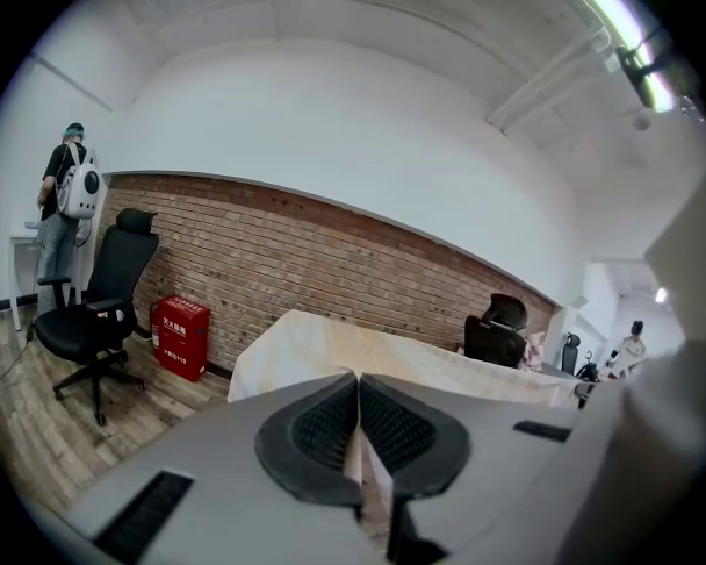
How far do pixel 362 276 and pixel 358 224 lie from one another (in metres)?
0.35

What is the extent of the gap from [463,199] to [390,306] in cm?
95.7

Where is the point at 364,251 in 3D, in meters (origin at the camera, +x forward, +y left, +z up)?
(1.164, -0.074, 0.208)

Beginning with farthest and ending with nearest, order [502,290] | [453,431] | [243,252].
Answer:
[502,290], [243,252], [453,431]

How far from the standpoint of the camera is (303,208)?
3.606 ft

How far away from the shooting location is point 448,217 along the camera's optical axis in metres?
1.08

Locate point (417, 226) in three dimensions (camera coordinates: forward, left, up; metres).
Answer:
(1.060, -0.413, 0.365)

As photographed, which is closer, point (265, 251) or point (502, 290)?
point (265, 251)

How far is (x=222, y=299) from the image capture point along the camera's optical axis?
107.4 cm

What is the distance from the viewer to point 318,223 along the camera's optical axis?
111.8 centimetres

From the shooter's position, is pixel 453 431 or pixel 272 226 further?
pixel 272 226

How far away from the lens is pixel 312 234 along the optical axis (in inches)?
44.06

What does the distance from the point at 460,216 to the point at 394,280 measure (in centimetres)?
67.0

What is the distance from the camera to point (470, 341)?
3.501 ft

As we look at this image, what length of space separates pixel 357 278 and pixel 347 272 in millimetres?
74

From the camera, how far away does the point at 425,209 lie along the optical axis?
1057 millimetres

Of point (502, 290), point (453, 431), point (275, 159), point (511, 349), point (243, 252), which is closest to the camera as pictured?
point (453, 431)

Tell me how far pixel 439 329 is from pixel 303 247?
1187mm

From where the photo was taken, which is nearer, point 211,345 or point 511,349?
point 511,349

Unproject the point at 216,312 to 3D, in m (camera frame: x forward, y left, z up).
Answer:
(1.073, 0.982, -0.209)

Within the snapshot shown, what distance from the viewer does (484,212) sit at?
1113 mm

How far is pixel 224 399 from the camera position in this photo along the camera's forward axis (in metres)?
0.91

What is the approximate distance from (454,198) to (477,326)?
2.967ft
